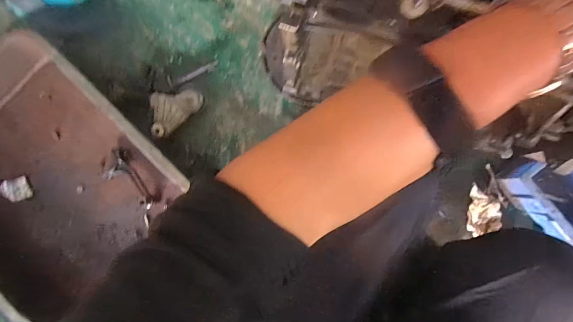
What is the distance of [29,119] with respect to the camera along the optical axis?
2.548 feet

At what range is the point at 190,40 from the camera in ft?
2.46

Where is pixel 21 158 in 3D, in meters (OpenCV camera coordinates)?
(-0.654, -0.006, 0.778)

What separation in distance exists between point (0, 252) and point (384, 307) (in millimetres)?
869

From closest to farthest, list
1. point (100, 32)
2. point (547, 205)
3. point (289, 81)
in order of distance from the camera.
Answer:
point (289, 81) → point (547, 205) → point (100, 32)

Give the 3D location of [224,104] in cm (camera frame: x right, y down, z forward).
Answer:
(-14.5, -13.2, 74.4)

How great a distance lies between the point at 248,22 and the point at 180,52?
6.91 inches

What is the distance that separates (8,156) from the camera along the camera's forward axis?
2.442 ft

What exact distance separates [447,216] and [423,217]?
4.9cm

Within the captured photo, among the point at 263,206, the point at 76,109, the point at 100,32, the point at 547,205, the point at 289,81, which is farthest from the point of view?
the point at 76,109

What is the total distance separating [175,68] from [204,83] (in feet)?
0.25

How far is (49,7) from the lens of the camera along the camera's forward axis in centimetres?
71.0

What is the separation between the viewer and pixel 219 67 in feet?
2.40

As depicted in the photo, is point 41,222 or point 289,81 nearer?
point 289,81

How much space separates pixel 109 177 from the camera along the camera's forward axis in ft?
2.37

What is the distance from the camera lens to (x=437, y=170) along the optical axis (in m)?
0.69

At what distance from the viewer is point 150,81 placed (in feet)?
2.37

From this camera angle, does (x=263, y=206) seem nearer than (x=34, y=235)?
Yes

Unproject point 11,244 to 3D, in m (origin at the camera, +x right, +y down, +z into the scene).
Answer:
(-0.644, 0.195, 0.739)

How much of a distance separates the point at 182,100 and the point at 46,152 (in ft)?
1.44

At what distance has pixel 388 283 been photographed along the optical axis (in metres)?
0.38

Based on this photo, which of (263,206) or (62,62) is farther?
(62,62)

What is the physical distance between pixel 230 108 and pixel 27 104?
1.613 ft
